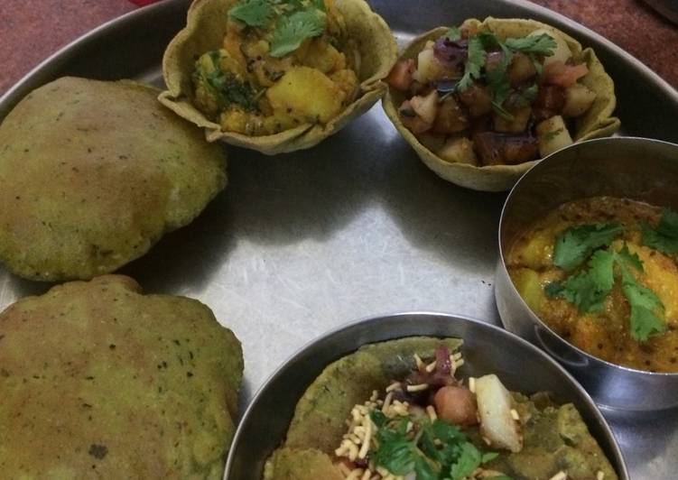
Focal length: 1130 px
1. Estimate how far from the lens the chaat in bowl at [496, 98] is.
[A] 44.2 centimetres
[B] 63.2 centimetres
A
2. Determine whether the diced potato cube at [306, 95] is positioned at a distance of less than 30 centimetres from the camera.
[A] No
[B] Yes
A
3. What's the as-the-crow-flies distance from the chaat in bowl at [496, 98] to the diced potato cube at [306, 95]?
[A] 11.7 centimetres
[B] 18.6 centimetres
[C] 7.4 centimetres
C
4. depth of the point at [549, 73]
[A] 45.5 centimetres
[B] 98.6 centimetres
A
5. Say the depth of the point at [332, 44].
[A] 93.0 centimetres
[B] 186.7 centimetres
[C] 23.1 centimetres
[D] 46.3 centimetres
D
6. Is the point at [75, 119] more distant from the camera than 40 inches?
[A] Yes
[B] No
B
